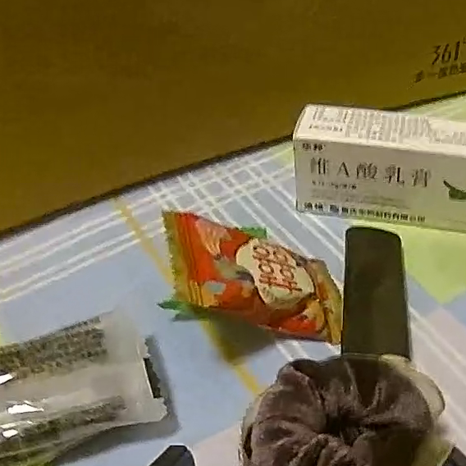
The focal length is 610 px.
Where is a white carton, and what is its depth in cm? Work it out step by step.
Position in the image: (360, 161)
Endpoints: (440, 227), (454, 121)
Size in pixels = √((454 - 440)² + (227 - 121)²) = 107 px
Real size ≈ 4.4 cm
Distance = focal length × real size / size in pixels = 610 × 4.4 / 107 = 25.1 cm
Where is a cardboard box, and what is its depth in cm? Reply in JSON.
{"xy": [45, 38], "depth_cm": 19.8}
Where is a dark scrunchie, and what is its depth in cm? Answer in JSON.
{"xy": [341, 427], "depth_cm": 14.3}
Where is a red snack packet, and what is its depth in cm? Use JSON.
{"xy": [223, 268], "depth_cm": 19.1}
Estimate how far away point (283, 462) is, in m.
0.135
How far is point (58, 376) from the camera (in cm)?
17.6
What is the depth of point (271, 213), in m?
0.261
